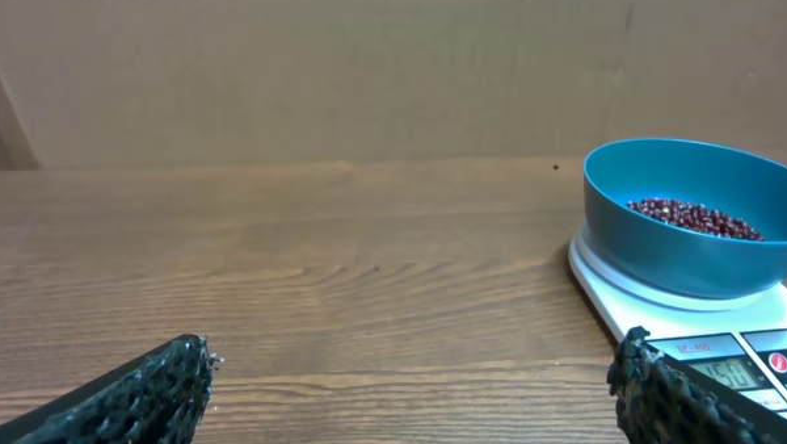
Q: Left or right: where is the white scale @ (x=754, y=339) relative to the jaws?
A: Right
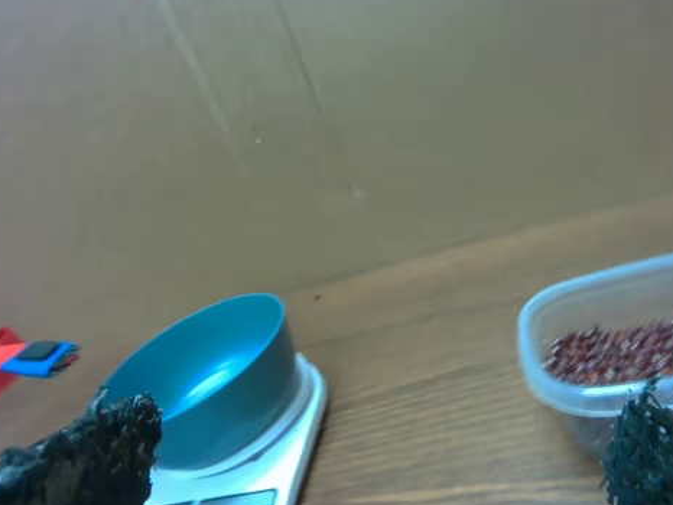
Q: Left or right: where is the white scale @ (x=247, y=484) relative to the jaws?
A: Left
